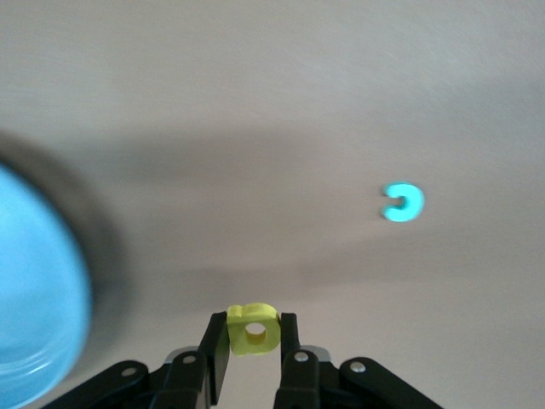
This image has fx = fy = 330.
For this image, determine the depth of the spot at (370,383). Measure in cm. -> I'd say 10.1 cm.
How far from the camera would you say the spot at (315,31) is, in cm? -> Around 18.0 cm.
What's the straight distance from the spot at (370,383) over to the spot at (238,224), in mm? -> I get 131 mm.
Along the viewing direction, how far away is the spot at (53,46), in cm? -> Looks like 18.1 cm.
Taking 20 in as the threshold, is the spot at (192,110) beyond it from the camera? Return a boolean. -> False
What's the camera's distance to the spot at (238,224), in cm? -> 21.3 cm from the camera.
